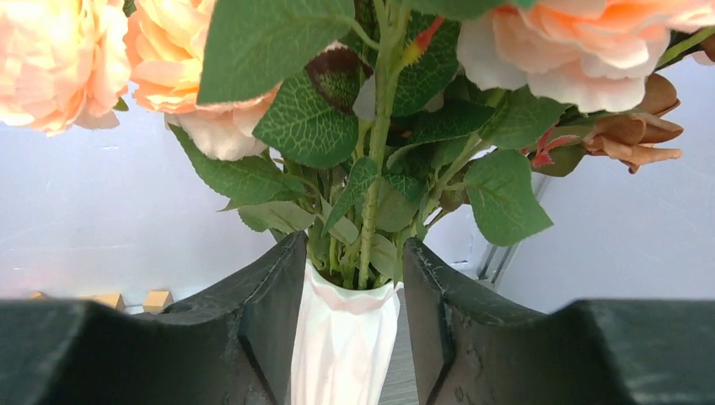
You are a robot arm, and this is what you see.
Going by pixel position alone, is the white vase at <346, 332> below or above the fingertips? Below
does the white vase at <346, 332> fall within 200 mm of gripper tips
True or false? True
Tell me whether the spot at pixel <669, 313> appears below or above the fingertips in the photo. Below
